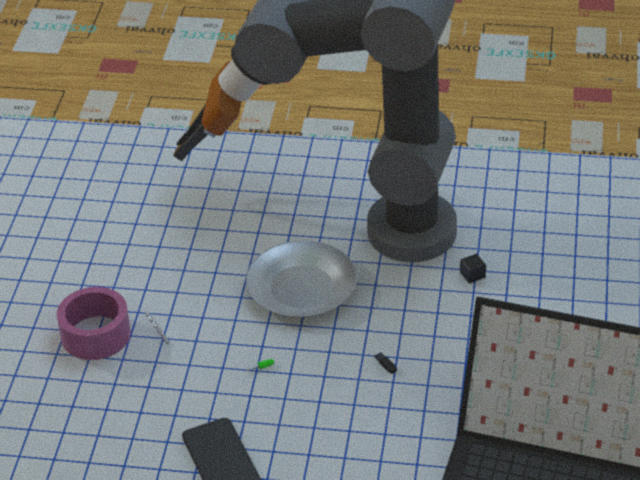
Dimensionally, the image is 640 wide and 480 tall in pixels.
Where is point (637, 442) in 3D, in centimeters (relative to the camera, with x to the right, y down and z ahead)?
(40.4, 25.8, 212.6)

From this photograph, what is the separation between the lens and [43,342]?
2366mm

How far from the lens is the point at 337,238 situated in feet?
8.240

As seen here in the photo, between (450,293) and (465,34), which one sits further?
(465,34)

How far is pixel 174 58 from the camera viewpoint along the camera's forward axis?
3.909m

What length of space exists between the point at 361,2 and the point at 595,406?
625 mm

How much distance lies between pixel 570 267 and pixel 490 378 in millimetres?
349

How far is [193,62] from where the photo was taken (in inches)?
153.33

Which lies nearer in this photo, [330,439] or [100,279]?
[330,439]

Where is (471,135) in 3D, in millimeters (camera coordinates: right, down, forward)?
(331, -229, 3656)

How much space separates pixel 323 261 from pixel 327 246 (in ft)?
0.079

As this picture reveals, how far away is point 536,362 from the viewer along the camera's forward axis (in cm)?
213.9

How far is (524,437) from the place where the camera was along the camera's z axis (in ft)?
7.114

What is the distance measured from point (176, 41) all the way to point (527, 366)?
2018 mm

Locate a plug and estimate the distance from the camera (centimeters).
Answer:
(386, 363), 230.1 centimeters

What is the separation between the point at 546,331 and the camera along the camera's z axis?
2125mm

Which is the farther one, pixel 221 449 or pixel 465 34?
pixel 465 34

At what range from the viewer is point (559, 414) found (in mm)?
2147
